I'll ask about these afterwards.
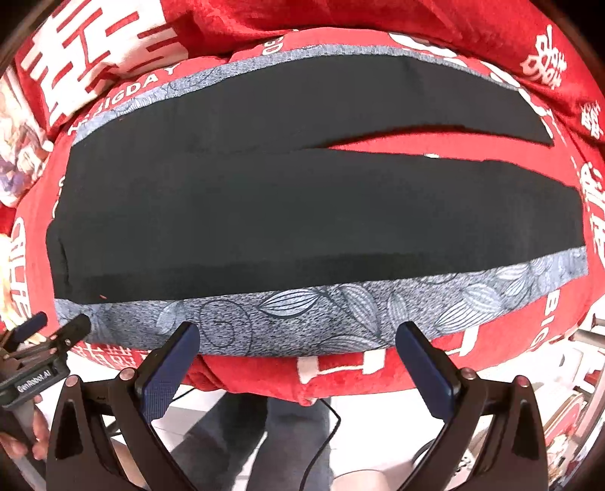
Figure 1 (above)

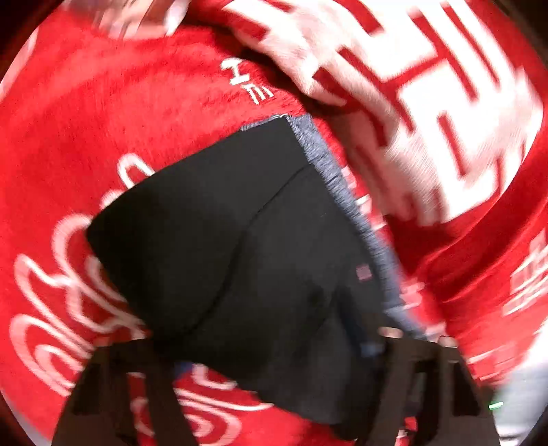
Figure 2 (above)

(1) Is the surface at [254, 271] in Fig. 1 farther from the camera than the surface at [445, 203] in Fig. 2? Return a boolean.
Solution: false
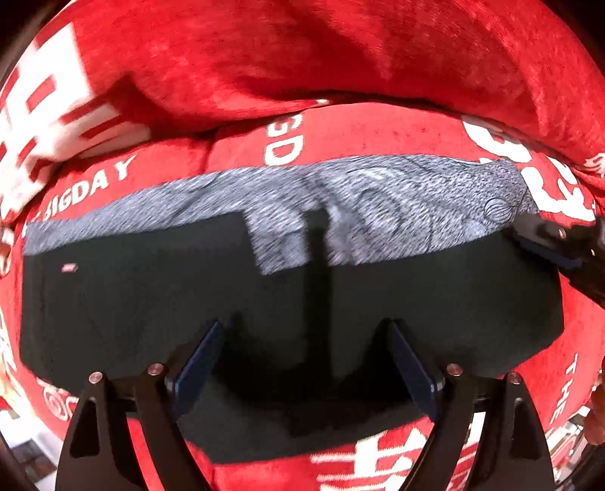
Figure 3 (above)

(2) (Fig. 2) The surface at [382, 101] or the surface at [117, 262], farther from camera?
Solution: the surface at [382, 101]
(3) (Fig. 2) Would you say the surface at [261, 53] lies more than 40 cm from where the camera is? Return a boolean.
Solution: false
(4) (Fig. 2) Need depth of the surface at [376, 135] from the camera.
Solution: approx. 19.9 cm
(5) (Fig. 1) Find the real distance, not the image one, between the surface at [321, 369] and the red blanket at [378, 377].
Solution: approx. 5.3 cm
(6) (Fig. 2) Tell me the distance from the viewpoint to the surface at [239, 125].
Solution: approx. 14.7 cm
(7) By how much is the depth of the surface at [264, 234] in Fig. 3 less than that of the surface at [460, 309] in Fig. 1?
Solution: 2.9 cm
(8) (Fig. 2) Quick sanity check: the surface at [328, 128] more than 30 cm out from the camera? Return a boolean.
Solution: false
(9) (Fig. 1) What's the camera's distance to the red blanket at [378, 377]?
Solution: approx. 17.2 cm
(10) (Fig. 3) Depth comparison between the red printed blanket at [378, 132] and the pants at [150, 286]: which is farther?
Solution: the red printed blanket
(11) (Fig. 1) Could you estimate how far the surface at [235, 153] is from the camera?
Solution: approx. 18.0 cm
